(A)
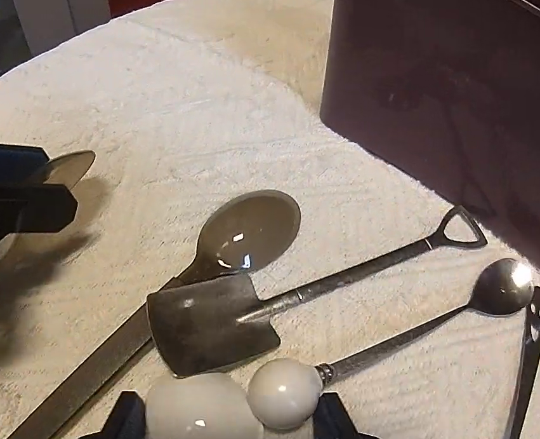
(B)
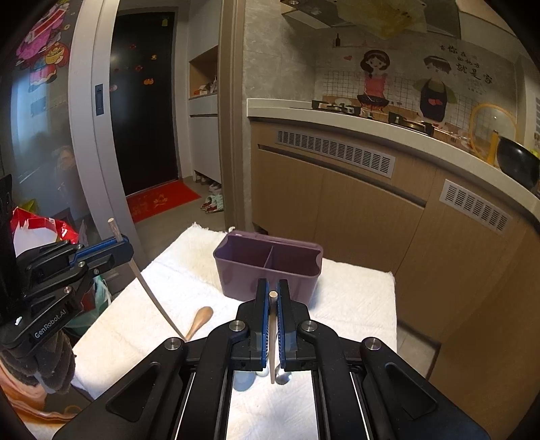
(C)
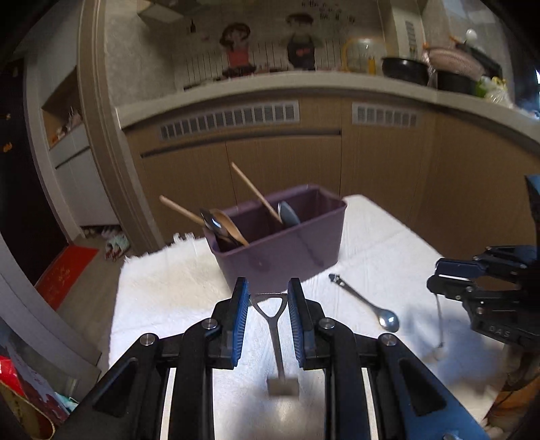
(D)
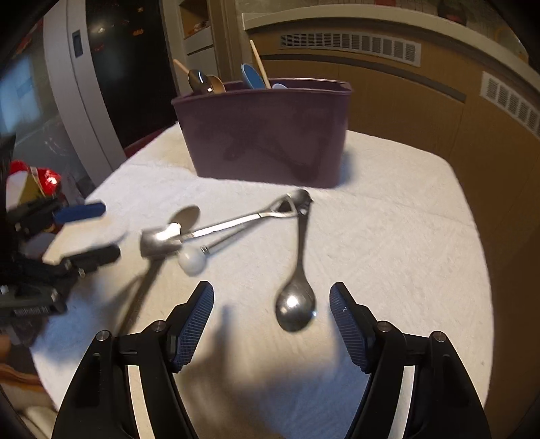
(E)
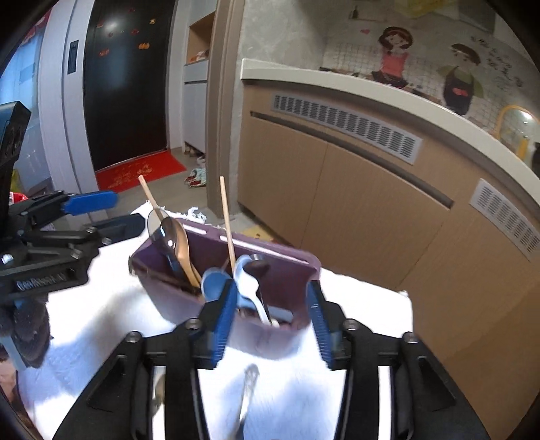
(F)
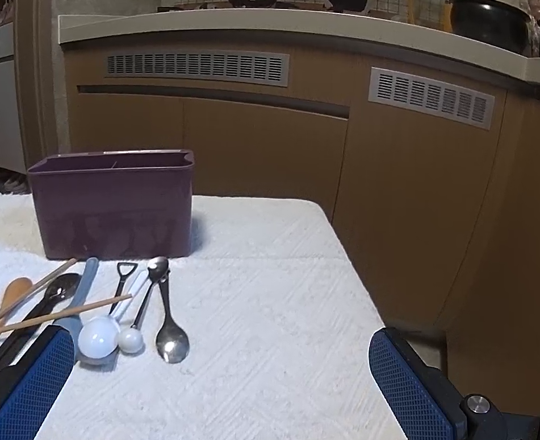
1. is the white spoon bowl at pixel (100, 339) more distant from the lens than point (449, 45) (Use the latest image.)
no
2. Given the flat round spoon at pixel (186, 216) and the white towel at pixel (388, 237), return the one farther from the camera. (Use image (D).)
the flat round spoon
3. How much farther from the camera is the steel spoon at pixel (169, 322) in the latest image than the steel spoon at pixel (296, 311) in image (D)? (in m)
0.158 m
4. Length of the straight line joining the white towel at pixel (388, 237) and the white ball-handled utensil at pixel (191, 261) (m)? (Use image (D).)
about 0.173 m
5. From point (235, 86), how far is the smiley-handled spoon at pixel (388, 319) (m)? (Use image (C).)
about 0.765 m
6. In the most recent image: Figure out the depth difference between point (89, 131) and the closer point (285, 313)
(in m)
about 0.727 m
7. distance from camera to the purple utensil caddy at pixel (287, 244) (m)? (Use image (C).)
about 0.247 m
